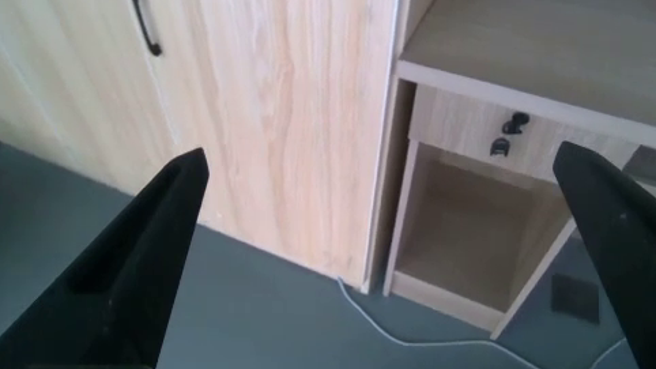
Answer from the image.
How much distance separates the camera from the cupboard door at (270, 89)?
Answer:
about 26.9 in
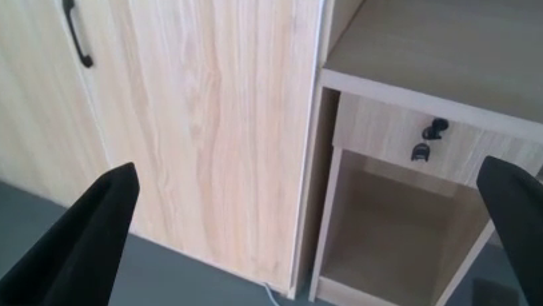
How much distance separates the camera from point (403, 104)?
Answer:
about 22.8 in
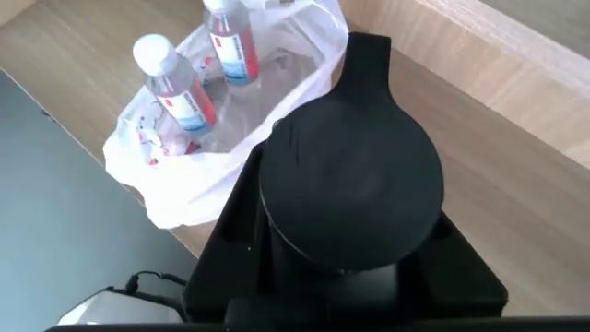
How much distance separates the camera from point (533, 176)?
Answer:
about 17.4 in
